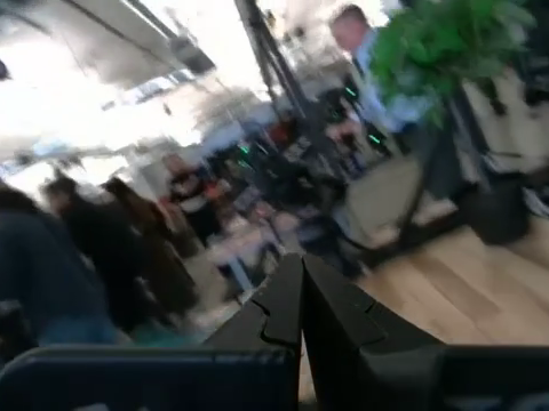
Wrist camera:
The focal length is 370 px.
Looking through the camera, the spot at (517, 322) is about 0.453 m away.
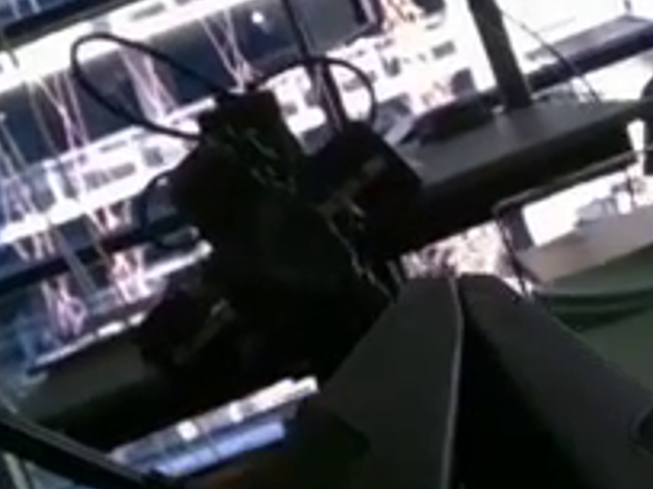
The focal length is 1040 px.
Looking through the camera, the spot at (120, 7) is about 3.620 m away.
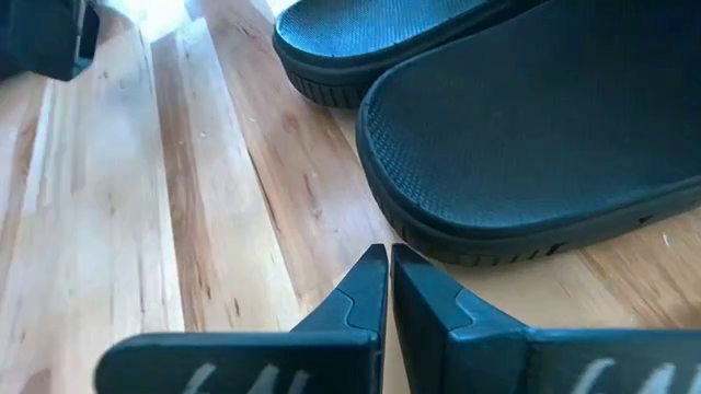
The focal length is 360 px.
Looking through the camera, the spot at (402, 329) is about 0.088 m away.
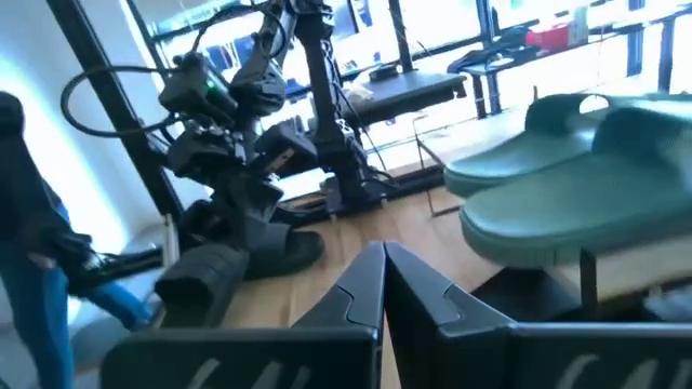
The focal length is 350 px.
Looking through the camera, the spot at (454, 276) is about 0.465 m away.
